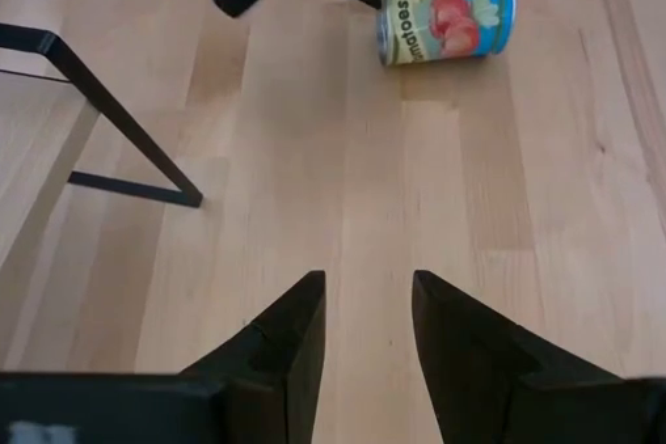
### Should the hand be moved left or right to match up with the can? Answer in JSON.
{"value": "right"}

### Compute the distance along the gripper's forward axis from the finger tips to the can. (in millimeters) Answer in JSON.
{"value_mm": 255}

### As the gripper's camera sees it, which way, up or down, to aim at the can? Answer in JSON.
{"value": "up"}

